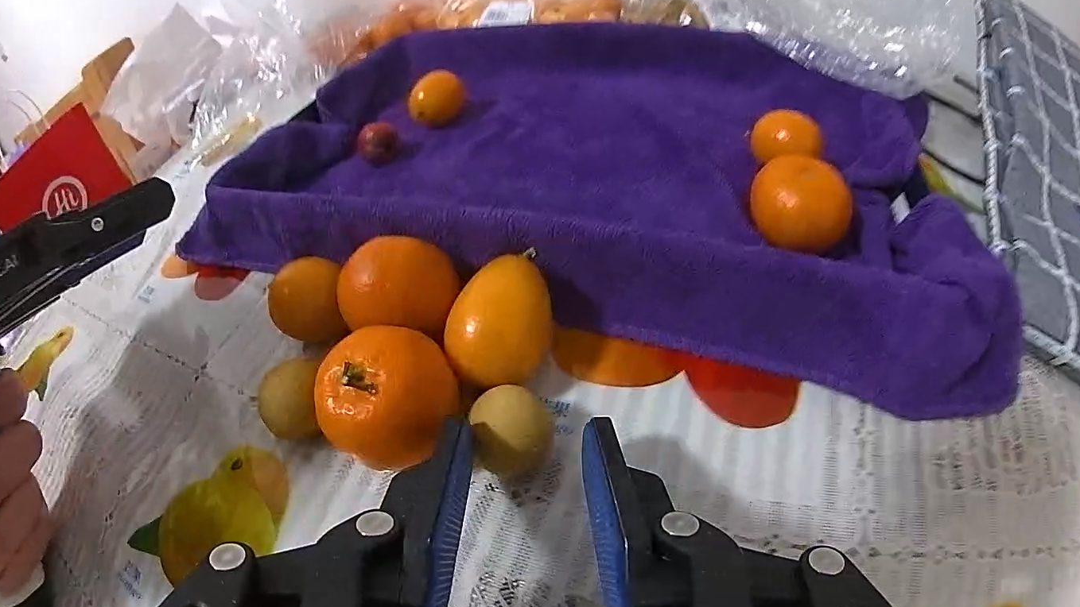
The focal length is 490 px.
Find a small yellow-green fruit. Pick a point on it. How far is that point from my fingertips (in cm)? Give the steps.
Where the fingertips would meet: pixel (531, 441), depth ≈ 12.9 cm
Small yellow-green fruit: pixel (510, 419), depth ≈ 12.2 cm
Forward = object depth - fingertip depth = 12.2 - 12.9 = -0.7 cm
Right of the fingertips ≈ -0.5 cm
Down from the fingertips ≈ -0.8 cm
Straight-line distance = √(forward² + right² + down²) = √((-0.7)² + (-0.5)² + (-0.8)²) = 1.2 cm
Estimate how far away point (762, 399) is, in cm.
13.6
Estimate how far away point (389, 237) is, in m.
0.16
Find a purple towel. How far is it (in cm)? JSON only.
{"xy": [599, 144], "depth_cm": 23.1}
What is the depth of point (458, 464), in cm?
9.7
